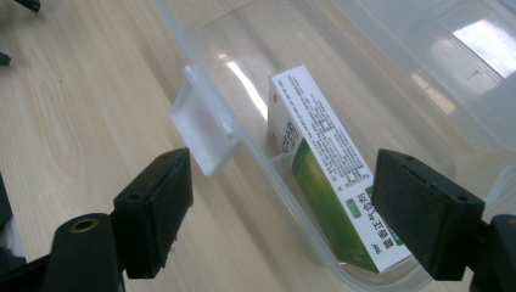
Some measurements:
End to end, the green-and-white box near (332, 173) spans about thirteen centimetres.
